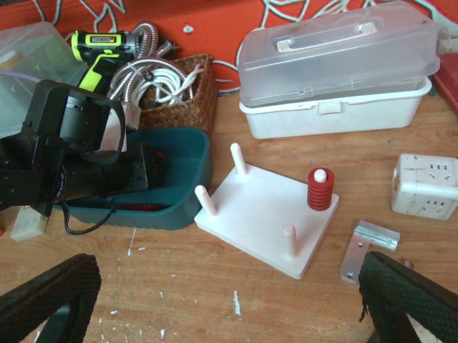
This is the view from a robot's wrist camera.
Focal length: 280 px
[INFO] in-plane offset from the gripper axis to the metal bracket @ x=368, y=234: 16 cm to the right, then 14 cm down
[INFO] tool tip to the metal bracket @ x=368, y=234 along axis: 18 cm
